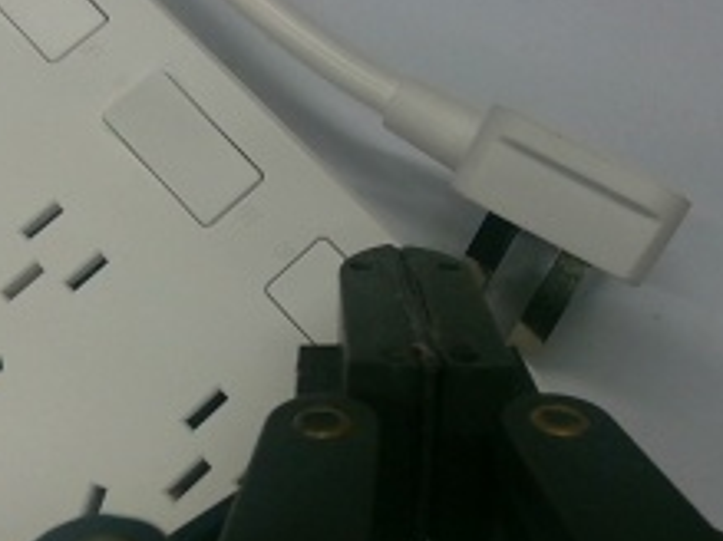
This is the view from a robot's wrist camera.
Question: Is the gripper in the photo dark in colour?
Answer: Yes, the gripper is dark in colour.

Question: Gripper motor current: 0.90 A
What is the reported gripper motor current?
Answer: The reported gripper motor current is 0.90 A.

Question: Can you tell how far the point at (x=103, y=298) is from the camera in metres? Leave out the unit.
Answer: 0.119

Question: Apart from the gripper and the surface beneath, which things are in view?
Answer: White plug with a cord, white panel with slots

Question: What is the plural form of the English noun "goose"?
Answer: The plural form of "goose" is "geese".

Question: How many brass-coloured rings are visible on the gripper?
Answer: Two brass-coloured rings are visible on the gripper.

